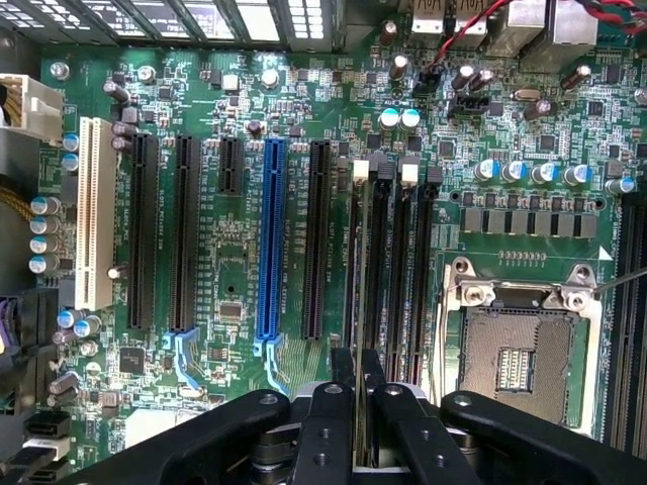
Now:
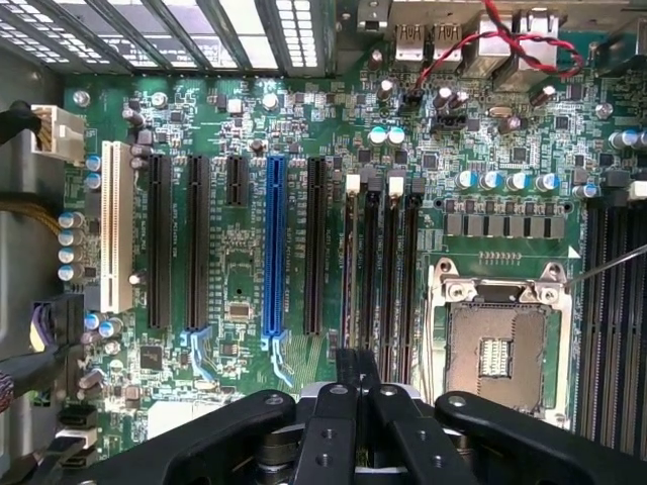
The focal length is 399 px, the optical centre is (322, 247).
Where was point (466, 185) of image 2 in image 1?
[487, 176]
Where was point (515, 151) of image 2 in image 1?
[542, 139]
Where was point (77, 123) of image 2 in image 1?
[53, 98]
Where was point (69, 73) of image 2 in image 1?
[46, 41]
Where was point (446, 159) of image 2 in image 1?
[465, 146]
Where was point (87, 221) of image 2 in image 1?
[63, 208]
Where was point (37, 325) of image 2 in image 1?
[1, 323]
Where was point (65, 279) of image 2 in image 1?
[36, 271]
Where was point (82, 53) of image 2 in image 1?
[57, 15]
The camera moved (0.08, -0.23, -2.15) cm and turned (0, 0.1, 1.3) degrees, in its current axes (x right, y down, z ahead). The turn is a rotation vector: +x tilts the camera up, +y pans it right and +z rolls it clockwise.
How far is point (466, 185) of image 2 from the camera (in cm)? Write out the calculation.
Same point in image 1: (487, 176)
Lens distortion: small
Without the rotation = (487, 176) rotated by (0, -0.1, -1.3) degrees = (485, 172)
Shift in x = 485 − 466 = 19 px
Pixels from centre = 485 − 322 = 163 px
Depth = (focal length × move right − pixels from centre × move ahead) / shift = (399 × 0.08 − 163 × (-2.15)) / 19 = (31.92 − (-350.45)) / 19 = 382.37 / 19 = 20.1 cm
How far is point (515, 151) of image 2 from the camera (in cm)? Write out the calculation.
Same point in image 1: (542, 139)
Lens distortion: small
Without the rotation = (542, 139) rotated by (0, -0.1, -1.3) degrees = (539, 134)
Shift in x = 539 − 515 = 24 px
Pixels from centre = 539 − 322 = 217 px
Depth = (focal length × move right − pixels from centre × move ahead) / shift = (399 × 0.08 − 217 × (-2.15)) / 24 = (31.92 − (-466.55)) / 24 = 498.47 / 24 = 20.8 cm
